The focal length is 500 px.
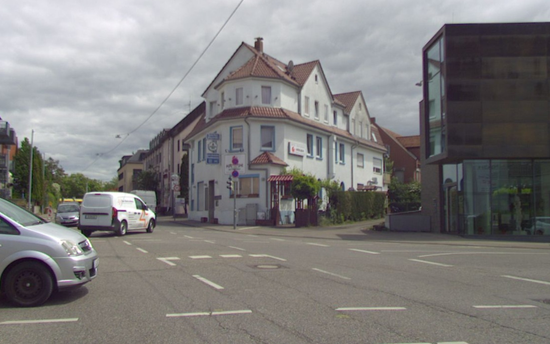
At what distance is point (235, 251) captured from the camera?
45.8 feet

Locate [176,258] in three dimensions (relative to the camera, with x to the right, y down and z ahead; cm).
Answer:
(-240, 203, 1188)

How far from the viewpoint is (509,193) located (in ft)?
194

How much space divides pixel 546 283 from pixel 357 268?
11.0 feet

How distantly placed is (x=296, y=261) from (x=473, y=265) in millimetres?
3969

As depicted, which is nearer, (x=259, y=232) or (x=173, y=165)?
(x=259, y=232)

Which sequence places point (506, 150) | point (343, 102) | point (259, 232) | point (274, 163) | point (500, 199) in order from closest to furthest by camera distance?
point (506, 150)
point (259, 232)
point (274, 163)
point (343, 102)
point (500, 199)

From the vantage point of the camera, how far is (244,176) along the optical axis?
34.4 metres

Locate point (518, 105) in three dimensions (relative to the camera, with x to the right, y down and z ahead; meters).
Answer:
(11.07, -2.92, 23.46)

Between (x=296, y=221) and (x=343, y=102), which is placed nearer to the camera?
(x=296, y=221)

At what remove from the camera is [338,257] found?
1313 centimetres

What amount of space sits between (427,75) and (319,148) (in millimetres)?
14823

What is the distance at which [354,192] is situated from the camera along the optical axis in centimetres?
4039

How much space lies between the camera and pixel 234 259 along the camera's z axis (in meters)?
11.8

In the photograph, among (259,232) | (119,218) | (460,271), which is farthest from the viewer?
(259,232)

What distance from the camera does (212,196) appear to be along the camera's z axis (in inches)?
1520

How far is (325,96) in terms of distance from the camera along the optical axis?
42306 millimetres

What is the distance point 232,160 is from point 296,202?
563 centimetres

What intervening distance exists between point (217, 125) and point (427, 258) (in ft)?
82.9

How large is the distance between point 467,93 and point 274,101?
14.9 m

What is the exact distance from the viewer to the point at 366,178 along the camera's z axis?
4956 cm

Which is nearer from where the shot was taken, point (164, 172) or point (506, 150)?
point (506, 150)

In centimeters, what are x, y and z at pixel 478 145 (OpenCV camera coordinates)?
(931, -115, 2343)
